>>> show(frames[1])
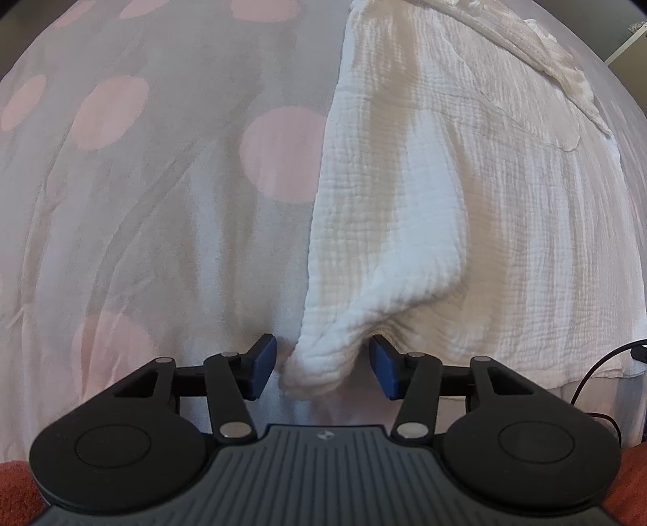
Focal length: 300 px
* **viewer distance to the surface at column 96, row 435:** 45 millimetres
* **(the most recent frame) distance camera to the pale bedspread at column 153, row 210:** 150 millimetres
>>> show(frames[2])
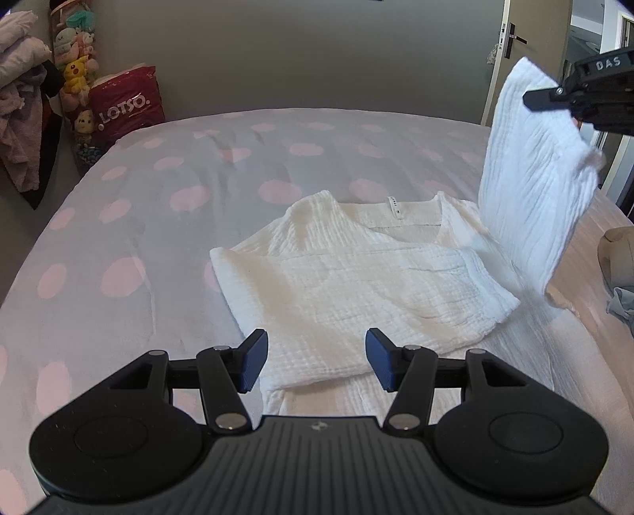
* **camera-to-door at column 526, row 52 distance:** 1183 millimetres
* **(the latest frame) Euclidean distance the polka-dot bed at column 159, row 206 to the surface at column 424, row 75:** 1716 millimetres
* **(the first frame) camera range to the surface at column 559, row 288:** 204 millimetres
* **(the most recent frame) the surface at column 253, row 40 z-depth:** 1221 millimetres
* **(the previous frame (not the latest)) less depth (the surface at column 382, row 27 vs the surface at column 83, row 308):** The surface at column 83, row 308
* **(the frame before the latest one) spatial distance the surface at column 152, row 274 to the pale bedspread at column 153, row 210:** 37 millimetres
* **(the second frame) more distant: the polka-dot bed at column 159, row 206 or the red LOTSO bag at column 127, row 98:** The red LOTSO bag
